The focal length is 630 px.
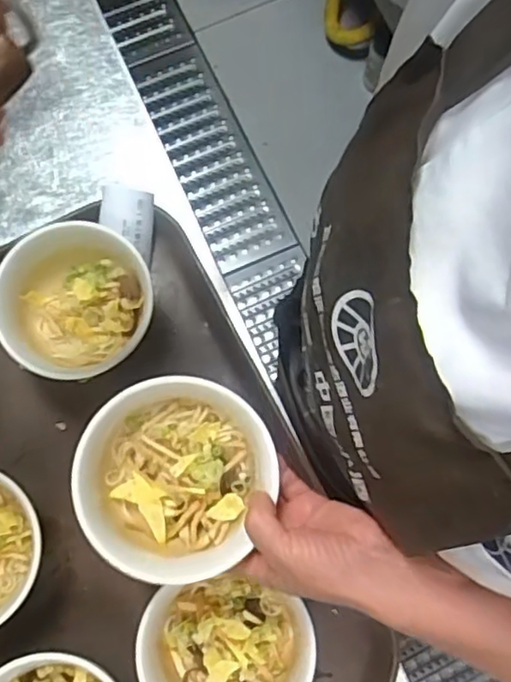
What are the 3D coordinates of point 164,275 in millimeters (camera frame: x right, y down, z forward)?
(-88, -62, 614)

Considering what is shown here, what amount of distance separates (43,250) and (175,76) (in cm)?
127.6

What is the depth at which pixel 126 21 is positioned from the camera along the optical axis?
1.67m

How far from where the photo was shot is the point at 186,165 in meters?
1.59

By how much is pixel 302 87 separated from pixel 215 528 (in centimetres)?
147.2

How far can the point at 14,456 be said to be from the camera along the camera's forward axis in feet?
1.83

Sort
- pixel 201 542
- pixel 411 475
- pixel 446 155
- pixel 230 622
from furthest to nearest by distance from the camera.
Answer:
pixel 230 622 → pixel 201 542 → pixel 411 475 → pixel 446 155

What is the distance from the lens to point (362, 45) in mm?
1623

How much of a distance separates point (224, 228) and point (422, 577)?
4.155 ft

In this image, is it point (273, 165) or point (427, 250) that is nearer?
point (427, 250)

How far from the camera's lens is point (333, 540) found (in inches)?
14.93

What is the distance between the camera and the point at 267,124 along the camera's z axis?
1.65 metres

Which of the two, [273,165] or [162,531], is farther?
[273,165]

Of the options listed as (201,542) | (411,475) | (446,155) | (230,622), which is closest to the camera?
(446,155)

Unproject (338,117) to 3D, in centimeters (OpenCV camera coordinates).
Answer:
(21.2, -57.1, 164.4)

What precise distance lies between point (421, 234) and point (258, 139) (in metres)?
1.44

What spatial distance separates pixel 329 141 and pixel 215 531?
1.37m

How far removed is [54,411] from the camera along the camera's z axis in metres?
0.57

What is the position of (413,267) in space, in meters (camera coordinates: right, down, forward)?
(0.068, -0.032, 0.273)

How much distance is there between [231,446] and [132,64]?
1.45 m

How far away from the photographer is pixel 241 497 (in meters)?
0.44

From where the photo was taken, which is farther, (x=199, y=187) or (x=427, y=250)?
(x=199, y=187)

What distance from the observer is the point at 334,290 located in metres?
0.35
